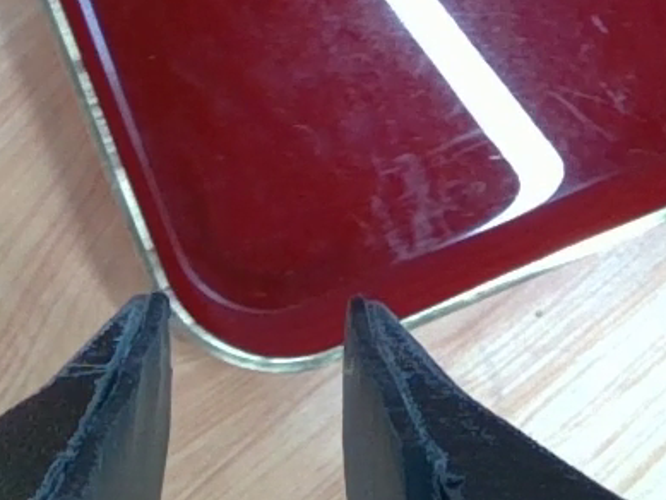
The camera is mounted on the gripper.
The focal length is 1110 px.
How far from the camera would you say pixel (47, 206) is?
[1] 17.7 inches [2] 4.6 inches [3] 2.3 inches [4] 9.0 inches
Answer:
[4] 9.0 inches
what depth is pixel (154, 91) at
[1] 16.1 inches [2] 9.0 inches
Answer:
[2] 9.0 inches
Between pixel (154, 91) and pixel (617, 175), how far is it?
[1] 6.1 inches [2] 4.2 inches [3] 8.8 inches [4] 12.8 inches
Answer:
[2] 4.2 inches
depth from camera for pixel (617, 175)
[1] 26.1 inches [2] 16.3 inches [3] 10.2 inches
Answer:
[3] 10.2 inches
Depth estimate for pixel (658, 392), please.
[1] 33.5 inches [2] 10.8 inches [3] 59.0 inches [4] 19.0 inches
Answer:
[2] 10.8 inches
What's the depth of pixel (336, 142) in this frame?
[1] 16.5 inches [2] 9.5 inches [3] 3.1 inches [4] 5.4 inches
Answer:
[2] 9.5 inches
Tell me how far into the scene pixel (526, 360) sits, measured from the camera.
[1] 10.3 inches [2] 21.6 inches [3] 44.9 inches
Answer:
[1] 10.3 inches
